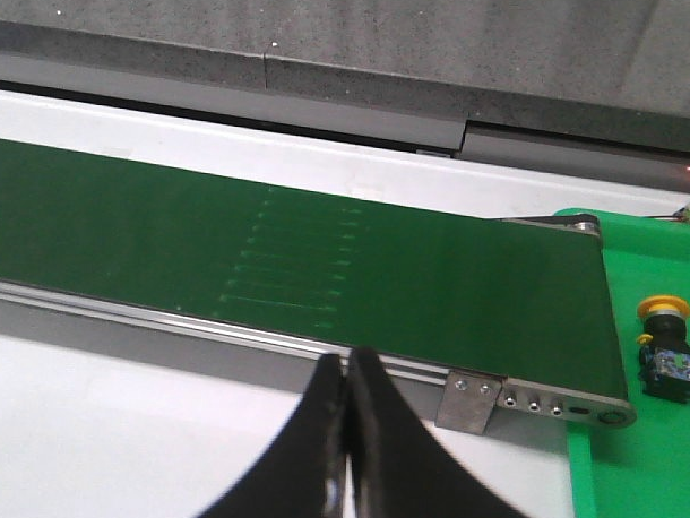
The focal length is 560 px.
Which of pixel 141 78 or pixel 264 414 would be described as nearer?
pixel 264 414

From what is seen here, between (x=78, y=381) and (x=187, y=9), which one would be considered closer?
(x=78, y=381)

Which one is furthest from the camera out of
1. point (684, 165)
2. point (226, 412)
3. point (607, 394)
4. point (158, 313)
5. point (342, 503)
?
point (684, 165)

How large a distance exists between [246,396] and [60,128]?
408 millimetres

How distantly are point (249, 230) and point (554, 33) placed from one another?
1.488 ft

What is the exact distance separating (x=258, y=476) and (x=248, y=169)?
545mm

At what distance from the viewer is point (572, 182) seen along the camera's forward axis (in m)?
0.607

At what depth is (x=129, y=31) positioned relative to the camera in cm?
59.6

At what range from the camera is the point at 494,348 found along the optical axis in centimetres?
36.5

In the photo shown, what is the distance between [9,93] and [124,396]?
0.465 metres

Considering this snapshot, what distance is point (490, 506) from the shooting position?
64 mm

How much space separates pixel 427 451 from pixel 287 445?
0.063ft

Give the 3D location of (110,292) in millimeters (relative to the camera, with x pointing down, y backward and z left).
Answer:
(22, -380, 159)

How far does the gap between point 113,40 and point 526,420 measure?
547 mm

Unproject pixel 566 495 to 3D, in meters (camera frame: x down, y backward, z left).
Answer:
(0.155, -0.374, -0.145)

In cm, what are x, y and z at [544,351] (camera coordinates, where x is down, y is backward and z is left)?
(6.0, -36.6, -12.9)

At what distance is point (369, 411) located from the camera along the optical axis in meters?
0.088

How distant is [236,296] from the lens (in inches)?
15.12

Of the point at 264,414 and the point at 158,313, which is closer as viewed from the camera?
the point at 158,313

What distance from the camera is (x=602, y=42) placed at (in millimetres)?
635

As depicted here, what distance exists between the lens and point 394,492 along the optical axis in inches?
2.65

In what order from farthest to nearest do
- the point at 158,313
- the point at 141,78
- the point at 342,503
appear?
1. the point at 141,78
2. the point at 158,313
3. the point at 342,503

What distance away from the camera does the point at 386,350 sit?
36.1cm
